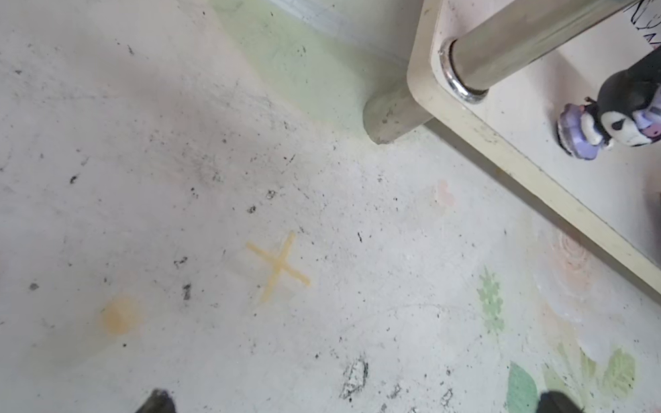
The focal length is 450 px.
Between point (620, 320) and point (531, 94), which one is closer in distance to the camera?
point (531, 94)

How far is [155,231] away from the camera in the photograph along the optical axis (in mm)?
179

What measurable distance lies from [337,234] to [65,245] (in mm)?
111

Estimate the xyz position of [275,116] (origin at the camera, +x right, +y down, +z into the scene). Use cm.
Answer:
(-2.6, -4.2, 21.8)

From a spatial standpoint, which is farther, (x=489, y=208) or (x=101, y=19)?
(x=489, y=208)

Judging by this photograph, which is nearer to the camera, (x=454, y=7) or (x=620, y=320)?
(x=454, y=7)

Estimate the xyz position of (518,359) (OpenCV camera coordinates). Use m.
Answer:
(0.114, 0.085, 0.272)

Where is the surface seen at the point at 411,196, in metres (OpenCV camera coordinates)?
(0.046, -0.007, 0.255)

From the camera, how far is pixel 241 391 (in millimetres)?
183

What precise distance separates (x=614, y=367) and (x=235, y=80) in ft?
1.05

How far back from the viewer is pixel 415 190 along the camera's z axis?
257mm

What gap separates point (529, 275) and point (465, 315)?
0.232 ft

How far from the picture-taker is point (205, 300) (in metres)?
0.18

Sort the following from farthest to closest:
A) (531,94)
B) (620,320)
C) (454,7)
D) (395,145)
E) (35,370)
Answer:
(620,320) > (395,145) > (531,94) > (454,7) > (35,370)

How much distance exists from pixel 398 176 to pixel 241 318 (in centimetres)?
11.3

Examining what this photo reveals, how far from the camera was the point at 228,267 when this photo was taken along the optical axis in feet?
0.62

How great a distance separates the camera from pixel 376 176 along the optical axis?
0.801 ft

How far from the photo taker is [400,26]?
0.28m

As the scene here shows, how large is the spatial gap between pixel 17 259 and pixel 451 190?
0.21 metres

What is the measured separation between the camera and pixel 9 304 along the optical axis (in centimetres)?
15.2

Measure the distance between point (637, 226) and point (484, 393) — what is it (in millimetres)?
129

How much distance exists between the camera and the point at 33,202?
0.526ft

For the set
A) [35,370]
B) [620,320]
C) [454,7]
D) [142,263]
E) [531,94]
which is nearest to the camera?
[35,370]
